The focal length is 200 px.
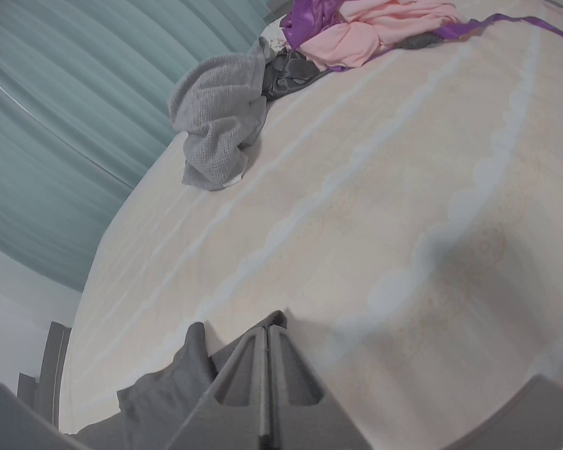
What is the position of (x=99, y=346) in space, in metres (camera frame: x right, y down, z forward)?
(-0.360, 0.245, 0.249)

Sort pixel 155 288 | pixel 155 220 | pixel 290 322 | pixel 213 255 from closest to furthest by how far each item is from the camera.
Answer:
pixel 290 322 → pixel 213 255 → pixel 155 288 → pixel 155 220

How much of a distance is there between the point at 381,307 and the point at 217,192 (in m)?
0.21

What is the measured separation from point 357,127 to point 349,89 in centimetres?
8.0

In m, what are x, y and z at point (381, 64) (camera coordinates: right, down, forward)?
(0.124, -0.191, 0.182)

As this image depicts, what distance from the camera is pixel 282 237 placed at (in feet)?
0.45

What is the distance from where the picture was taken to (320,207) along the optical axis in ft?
0.43

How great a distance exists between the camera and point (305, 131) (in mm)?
190

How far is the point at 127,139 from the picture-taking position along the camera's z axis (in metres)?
1.04

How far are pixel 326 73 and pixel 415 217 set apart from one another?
265 mm

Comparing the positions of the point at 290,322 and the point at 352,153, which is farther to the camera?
the point at 352,153

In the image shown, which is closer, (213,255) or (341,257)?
(341,257)

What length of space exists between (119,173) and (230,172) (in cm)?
151.6

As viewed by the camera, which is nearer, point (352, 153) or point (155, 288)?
point (352, 153)

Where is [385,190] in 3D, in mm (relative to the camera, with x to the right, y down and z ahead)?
(62, -20, 109)

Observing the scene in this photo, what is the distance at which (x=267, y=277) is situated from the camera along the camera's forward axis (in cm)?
12.5

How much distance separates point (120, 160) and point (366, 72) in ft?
5.18

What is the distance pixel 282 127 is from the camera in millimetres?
224

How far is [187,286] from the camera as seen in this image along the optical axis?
6.64 inches

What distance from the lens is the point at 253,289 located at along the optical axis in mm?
126

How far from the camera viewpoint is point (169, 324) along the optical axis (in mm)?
155

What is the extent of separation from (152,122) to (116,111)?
0.27 meters

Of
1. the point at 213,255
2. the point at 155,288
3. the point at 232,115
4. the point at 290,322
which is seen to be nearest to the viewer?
the point at 290,322
